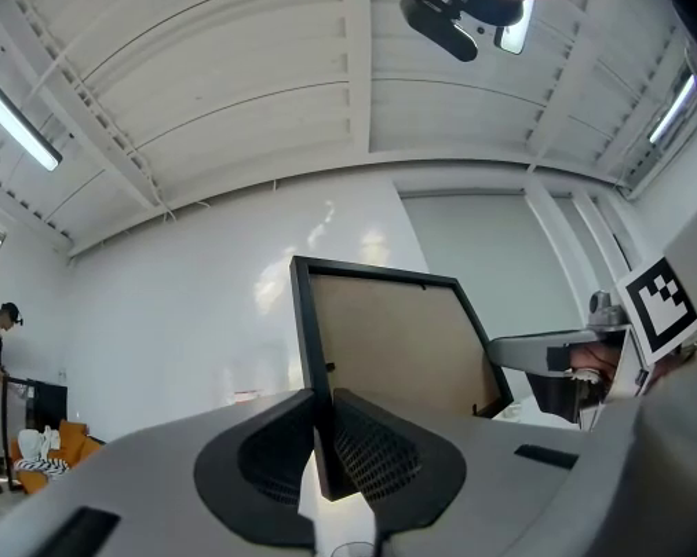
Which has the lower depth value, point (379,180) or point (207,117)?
Point (207,117)
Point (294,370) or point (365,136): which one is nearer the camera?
Point (294,370)
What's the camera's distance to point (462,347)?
Roughly 6.4 inches
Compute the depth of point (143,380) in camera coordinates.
Roughly 37.3 inches
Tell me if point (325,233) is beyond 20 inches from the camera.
Yep
